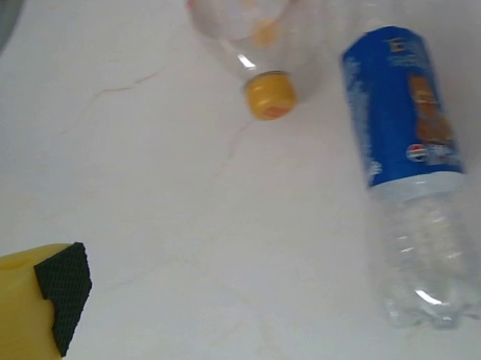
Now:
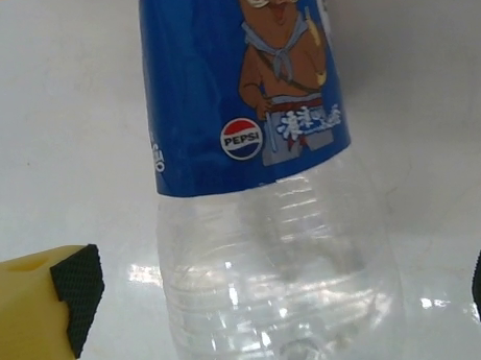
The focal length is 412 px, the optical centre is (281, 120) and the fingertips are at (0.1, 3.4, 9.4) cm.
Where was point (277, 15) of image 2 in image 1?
[428, 107]
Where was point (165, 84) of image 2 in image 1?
[379, 133]
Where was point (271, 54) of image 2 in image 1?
[428, 121]
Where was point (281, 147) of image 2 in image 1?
[435, 158]
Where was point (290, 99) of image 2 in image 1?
[438, 140]
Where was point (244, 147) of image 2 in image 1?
[418, 156]
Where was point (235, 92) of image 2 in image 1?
[413, 133]
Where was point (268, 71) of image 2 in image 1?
[427, 127]
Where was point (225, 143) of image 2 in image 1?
[409, 154]
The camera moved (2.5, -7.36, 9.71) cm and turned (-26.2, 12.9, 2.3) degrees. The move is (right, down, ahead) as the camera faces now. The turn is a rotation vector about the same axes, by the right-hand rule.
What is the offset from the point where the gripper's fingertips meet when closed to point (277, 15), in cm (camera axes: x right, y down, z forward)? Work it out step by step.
In image 1: (428, 107)
Lens distortion: small
With the camera's turn undone = (428, 107) rotated by (26.2, -12.9, -2.3) degrees = (336, -98)
Parallax in y = -98 − 15 = -113 px
Pixels from centre = -98 − 120 = -218 px
Depth = (focal length × move down − pixels from centre × move ahead) / parallax = (412 × (-7.36) − (-218) × 9.71) / (-113) = (-3032.32 − (-2116.78)) / (-113) = -915.54 / (-113) = 8.1 cm
Right of the camera = (x − centre x) × depth / focal length = (277 − 281) × 8.1 / 412 = -0.1 cm
Down from the camera = (y − centre y) × depth / focal length = (15 − 120) × 8.1 / 412 = -2.1 cm
Offset = (right, down, depth) − fingertips = (-0.1, -2.1, 8.1) − (0.1, 3.4, 9.4) = (-0.2, -5.5, -1.3) cm
If I closed now, would that point be between the fingertips? no
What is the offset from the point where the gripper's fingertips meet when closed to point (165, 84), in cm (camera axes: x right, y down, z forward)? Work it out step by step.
In image 1: (379, 133)
Lens distortion: small
With the camera's turn undone = (379, 133) rotated by (26.2, -12.9, -2.3) degrees = (284, -68)
Parallax in y = -68 − 84 = -152 px
Pixels from centre = -68 − 120 = -188 px
Depth = (focal length × move down − pixels from centre × move ahead) / parallax = (412 × (-7.36) − (-188) × 9.71) / (-152) = (-3032.32 − (-1825.48)) / (-152) = -1206.84 / (-152) = 7.9 cm
Right of the camera = (x − centre x) × depth / focal length = (165 − 281) × 7.9 / 412 = -2.2 cm
Down from the camera = (y − centre y) × depth / focal length = (84 − 120) × 7.9 / 412 = -0.7 cm
Offset = (right, down, depth) − fingertips = (-2.2, -0.7, 7.9) − (0.1, 3.4, 9.4) = (-2.3, -4.1, -1.5) cm
If I closed now, would that point be between the fingertips? no
